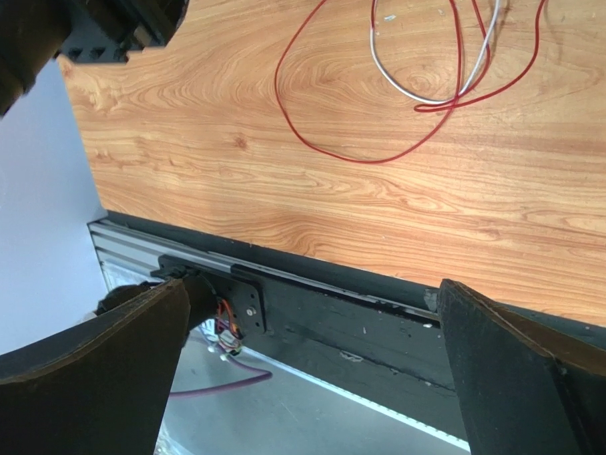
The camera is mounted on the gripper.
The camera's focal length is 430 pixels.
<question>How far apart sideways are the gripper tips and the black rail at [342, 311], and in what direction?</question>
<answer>right 31 millimetres</answer>
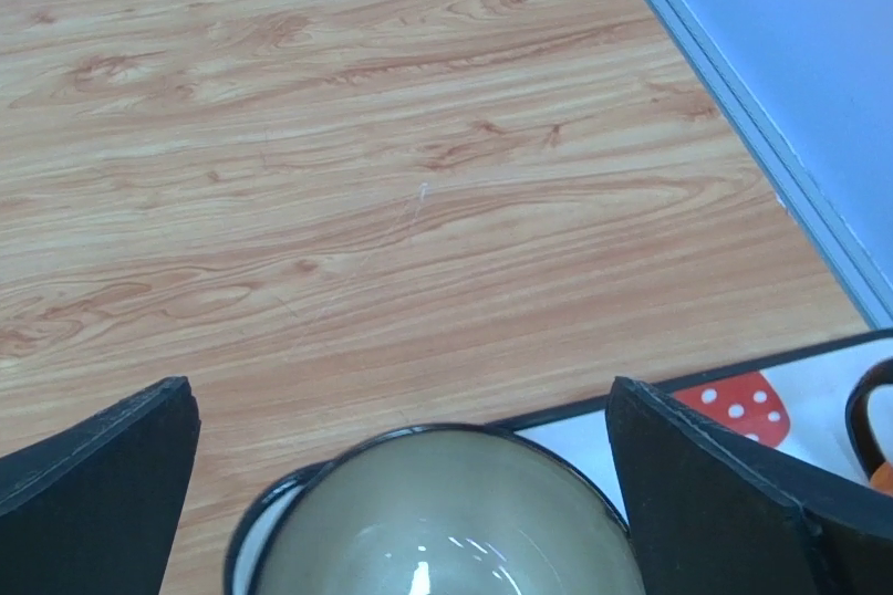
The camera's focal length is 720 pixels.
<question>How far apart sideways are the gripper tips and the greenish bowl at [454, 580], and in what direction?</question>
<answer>right 19 millimetres</answer>
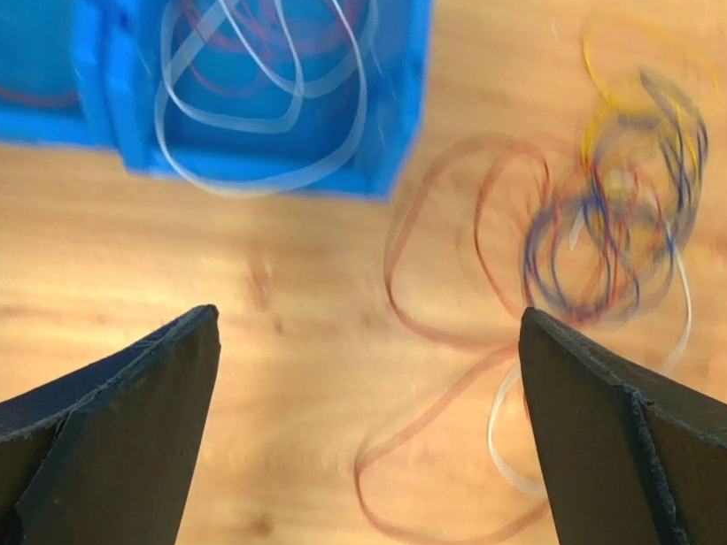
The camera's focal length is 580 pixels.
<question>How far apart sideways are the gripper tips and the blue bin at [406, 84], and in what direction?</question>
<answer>right 17 millimetres</answer>
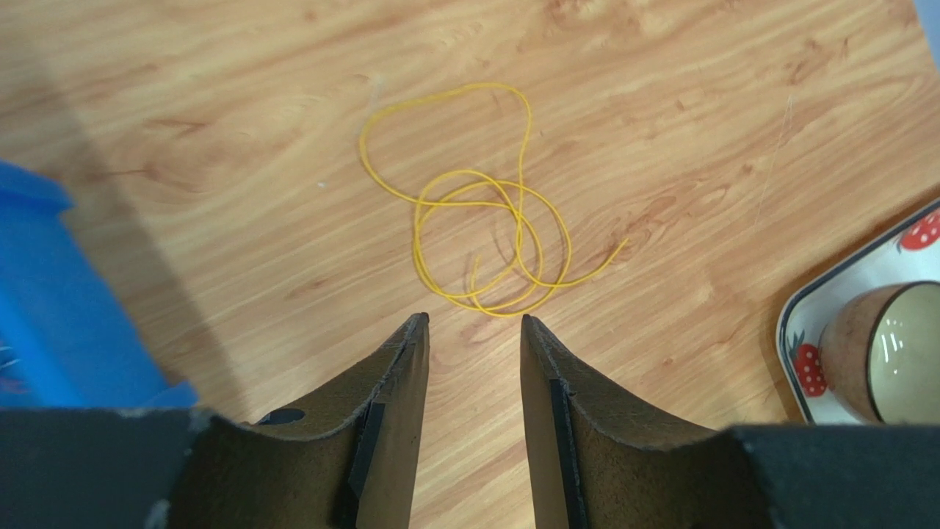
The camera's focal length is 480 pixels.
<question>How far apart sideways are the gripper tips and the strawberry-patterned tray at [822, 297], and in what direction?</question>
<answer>right 304 millimetres</answer>
